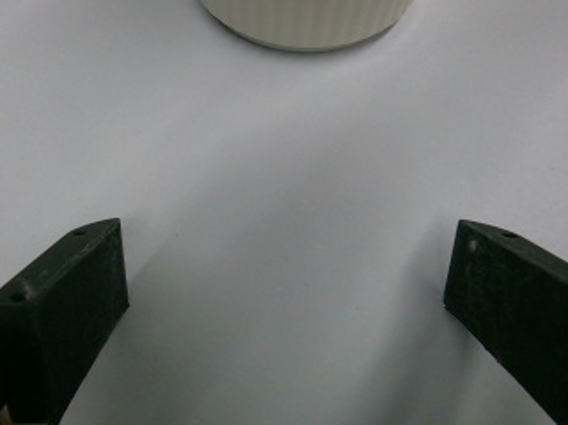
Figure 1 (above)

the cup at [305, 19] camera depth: 118 millimeters
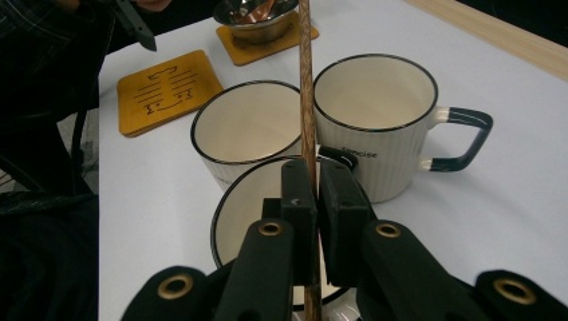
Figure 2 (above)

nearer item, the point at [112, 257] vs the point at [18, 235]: the point at [112, 257]
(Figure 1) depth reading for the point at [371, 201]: 114 millimeters
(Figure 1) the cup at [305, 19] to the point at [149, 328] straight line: 100 millimeters
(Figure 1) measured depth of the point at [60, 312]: 60 millimeters
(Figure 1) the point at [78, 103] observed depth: 121 millimeters
